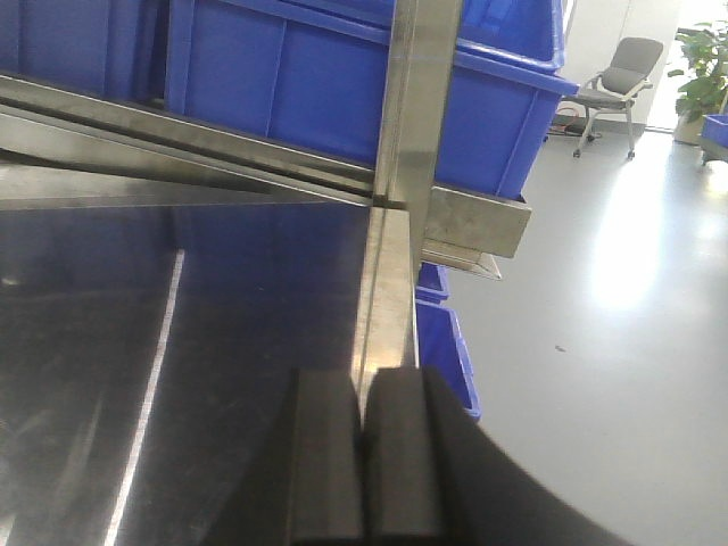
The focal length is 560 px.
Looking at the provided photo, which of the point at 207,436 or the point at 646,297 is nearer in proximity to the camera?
the point at 207,436

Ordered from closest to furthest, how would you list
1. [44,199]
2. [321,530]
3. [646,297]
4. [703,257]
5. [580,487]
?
[321,530] < [44,199] < [580,487] < [646,297] < [703,257]

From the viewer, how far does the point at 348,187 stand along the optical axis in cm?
66.5

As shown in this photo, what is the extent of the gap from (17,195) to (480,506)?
23.97 inches

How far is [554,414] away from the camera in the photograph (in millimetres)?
1621

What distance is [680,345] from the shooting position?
79.94 inches

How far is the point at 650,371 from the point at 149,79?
1.786m

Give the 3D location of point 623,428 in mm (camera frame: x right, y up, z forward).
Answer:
(731, -488, 1594)

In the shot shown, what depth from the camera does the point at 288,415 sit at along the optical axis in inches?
3.79

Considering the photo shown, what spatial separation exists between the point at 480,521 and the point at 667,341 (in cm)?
226.8

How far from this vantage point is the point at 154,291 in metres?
0.422

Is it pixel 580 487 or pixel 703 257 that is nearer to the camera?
pixel 580 487

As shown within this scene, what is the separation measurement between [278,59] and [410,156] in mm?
177

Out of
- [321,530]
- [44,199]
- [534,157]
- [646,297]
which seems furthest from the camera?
[646,297]

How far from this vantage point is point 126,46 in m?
0.630

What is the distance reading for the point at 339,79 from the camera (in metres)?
0.608

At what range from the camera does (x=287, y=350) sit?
381mm

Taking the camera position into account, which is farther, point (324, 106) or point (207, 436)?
point (324, 106)

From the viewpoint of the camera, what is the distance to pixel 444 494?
8.1 centimetres

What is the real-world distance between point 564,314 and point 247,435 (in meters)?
2.033

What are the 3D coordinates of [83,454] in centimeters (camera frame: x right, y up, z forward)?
(-13.8, -9.9, 28.1)

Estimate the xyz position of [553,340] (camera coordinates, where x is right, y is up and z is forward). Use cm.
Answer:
(66.7, -30.2, 198.5)

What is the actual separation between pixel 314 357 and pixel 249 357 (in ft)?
0.142
